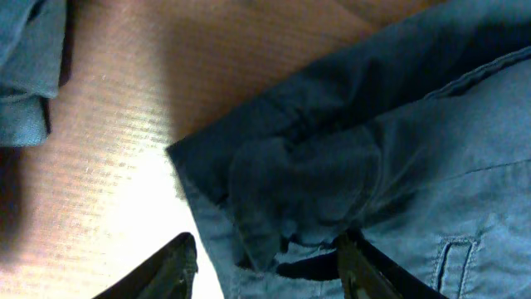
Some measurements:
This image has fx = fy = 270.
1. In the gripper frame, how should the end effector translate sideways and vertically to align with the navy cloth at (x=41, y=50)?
left: 68 mm, up: 64 mm
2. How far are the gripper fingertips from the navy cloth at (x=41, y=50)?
95 mm
